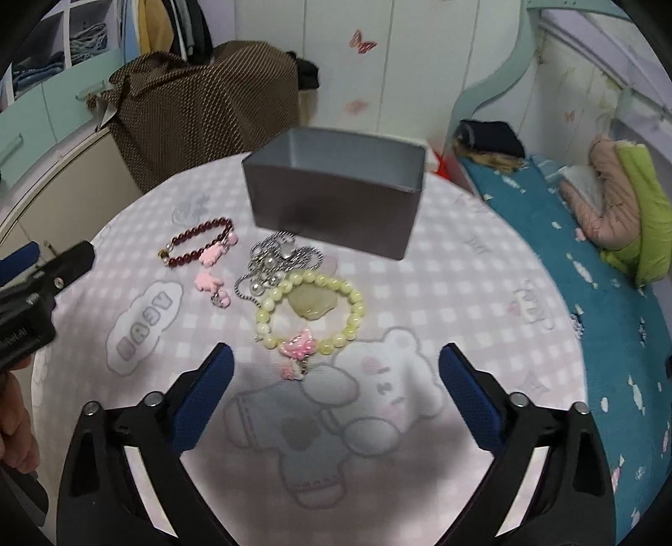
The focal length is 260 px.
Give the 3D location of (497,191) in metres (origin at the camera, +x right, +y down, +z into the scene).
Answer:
(0.625, -0.318, 0.827)

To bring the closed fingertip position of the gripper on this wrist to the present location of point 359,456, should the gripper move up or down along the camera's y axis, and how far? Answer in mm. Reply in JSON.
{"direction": "down", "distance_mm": 65}

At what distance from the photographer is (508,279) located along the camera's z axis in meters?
0.201

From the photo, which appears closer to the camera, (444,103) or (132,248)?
(132,248)

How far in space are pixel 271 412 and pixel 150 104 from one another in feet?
2.669

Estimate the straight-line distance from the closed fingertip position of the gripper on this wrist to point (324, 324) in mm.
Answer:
45

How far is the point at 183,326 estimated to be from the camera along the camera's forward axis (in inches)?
6.59

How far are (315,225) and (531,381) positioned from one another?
0.213 m

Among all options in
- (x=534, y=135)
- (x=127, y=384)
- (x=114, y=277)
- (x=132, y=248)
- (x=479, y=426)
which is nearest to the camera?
(x=479, y=426)

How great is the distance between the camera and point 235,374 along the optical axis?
5.81 inches

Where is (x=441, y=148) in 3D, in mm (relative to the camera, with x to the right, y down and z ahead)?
(575, -678, 1212)

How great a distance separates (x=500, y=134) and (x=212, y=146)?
1.152 m

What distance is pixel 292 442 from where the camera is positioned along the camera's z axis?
4.85 inches

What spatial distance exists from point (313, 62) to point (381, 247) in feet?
4.054

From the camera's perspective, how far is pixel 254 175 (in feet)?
0.623

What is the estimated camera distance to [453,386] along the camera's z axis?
8.9 cm

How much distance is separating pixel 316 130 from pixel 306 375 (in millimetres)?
223

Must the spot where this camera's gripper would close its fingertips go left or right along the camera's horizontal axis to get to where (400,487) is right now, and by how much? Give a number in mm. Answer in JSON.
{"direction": "right", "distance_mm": 35}

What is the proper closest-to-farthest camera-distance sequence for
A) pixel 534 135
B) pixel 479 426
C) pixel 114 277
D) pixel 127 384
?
pixel 479 426, pixel 127 384, pixel 114 277, pixel 534 135

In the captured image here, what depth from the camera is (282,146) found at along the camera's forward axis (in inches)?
9.32

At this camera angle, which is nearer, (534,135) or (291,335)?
(291,335)

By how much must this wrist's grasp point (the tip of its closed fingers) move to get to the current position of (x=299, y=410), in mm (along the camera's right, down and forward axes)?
(-22, 44, 7)

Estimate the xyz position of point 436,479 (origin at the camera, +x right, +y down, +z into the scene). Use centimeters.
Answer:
(5.8, 11.8, 10.6)

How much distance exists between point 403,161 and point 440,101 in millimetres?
1172

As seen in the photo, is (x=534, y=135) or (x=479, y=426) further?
(x=534, y=135)

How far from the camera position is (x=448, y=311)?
7.09 inches

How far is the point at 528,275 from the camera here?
0.205 m
